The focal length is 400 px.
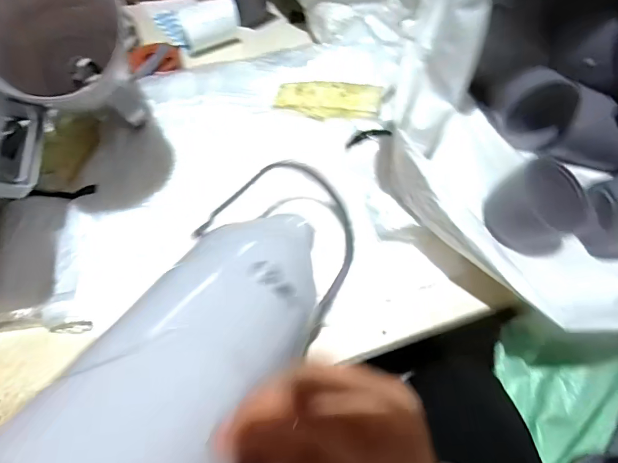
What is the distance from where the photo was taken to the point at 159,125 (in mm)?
621

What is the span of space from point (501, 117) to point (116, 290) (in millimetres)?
603

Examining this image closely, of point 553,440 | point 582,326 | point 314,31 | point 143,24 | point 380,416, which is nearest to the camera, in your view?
point 380,416

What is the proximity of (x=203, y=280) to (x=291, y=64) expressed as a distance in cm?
51.3

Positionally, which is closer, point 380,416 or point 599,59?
point 380,416

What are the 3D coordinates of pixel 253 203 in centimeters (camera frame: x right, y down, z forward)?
(-7.8, -4.0, 56.9)

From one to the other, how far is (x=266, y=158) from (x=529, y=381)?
0.51 meters

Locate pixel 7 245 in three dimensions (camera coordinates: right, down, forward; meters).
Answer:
(-0.415, 0.019, 0.552)

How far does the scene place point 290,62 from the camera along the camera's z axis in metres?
0.71

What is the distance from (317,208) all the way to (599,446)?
53.9cm

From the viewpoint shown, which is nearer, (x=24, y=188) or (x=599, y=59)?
(x=24, y=188)

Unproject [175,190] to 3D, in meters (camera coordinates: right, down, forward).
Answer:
(-0.197, -0.061, 0.591)

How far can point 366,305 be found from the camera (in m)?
0.52

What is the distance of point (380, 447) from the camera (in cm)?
16.9

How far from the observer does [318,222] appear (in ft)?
1.84

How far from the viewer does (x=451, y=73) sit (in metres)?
0.47

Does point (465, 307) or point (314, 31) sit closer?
point (465, 307)

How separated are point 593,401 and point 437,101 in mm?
499

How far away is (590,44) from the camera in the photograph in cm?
56.7

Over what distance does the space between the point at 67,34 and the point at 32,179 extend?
27.2cm

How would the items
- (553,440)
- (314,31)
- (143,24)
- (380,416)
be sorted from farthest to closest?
(143,24), (314,31), (553,440), (380,416)

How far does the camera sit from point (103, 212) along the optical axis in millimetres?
571

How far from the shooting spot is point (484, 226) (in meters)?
0.58
